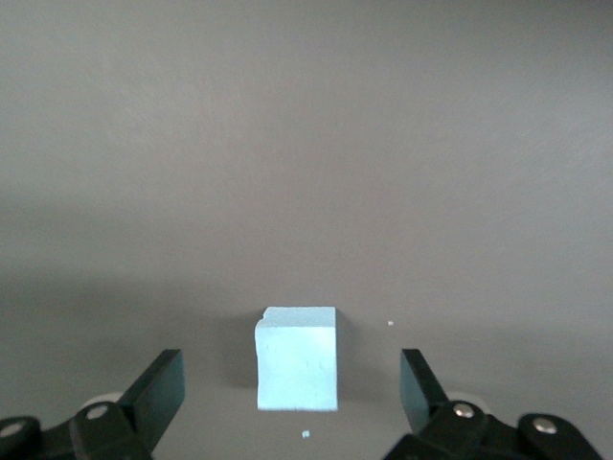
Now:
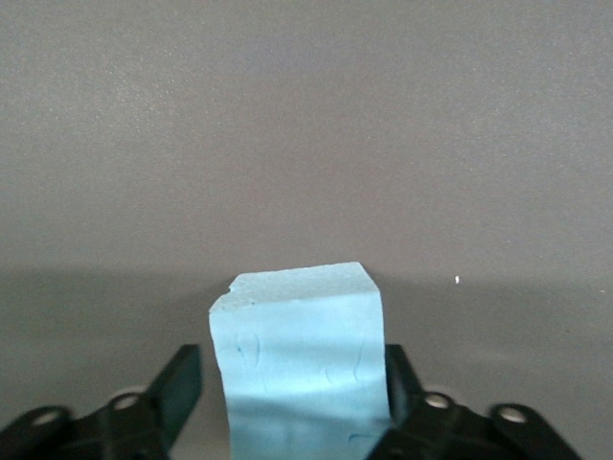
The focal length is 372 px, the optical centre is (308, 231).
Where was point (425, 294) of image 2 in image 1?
[372, 330]
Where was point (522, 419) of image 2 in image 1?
on the gripper
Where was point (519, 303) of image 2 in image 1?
[426, 341]
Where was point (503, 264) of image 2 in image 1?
[417, 318]
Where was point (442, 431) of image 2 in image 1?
on the gripper
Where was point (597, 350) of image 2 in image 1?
[469, 373]
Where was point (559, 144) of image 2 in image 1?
[454, 254]
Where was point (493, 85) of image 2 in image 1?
[418, 220]
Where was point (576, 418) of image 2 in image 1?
hidden
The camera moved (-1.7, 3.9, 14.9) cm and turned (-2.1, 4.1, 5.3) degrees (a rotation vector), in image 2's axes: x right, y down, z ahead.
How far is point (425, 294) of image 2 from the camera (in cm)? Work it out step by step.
Match in image 1: (372, 330)
Lens distortion: small
With the camera's turn undone = (372, 330) rotated by (2.1, -4.1, -5.3) degrees = (353, 310)
Shift in x = 353 − 425 = -72 px
Pixels from centre = 353 − 308 = 45 px
Depth = (focal length × move right − pixels from centre × move ahead) ÷ shift = (372 × (-1.7) − 45 × 14.9) ÷ (-72) = (-632.4 − 670.5) ÷ (-72) = -1302.9 ÷ (-72) = 18.1 cm
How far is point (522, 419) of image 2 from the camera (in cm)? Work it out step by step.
Match in image 1: it moves with the camera, so can't triangulate
Depth by eye ≈ 9.7 cm
